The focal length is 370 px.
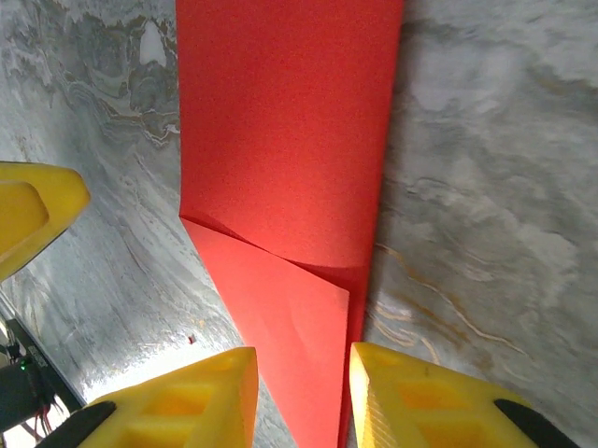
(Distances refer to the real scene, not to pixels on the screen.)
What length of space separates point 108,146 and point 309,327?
0.15 metres

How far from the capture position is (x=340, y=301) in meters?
0.12

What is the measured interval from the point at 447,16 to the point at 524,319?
0.07m

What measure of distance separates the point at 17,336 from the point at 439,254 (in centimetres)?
50.7

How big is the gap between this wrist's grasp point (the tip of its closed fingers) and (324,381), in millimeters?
40

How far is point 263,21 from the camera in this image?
0.12 metres

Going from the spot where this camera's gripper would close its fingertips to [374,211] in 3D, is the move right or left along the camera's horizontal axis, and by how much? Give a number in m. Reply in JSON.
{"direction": "right", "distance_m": 0.020}

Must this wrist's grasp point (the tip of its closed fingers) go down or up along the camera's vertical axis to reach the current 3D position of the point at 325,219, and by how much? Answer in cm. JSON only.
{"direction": "up", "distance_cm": 3.7}

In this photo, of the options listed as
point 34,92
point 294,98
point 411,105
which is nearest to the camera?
point 411,105

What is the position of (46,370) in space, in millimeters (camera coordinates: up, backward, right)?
(-153, -378, -266)

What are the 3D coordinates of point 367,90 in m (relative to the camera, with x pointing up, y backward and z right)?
(0.036, -0.097, 0.018)

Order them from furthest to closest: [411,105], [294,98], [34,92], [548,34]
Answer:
[34,92], [294,98], [411,105], [548,34]

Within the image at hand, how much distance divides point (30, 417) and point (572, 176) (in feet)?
1.66

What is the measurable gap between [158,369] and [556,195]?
0.22 metres

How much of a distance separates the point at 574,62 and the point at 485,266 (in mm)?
47

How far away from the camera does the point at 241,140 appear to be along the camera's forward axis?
13.2 centimetres

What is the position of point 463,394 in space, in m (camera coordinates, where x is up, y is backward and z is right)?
(-0.031, -0.065, 0.030)

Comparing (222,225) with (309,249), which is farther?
(222,225)

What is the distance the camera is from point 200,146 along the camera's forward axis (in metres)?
0.15

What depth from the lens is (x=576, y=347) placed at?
0.08 metres

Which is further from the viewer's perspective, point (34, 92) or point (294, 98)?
point (34, 92)

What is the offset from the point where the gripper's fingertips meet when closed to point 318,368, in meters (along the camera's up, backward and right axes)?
(-0.015, -0.035, 0.005)

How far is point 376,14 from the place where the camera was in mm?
92

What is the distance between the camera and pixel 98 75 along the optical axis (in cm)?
19.5

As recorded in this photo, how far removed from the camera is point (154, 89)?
0.536 feet

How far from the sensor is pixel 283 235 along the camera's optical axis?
0.13 meters
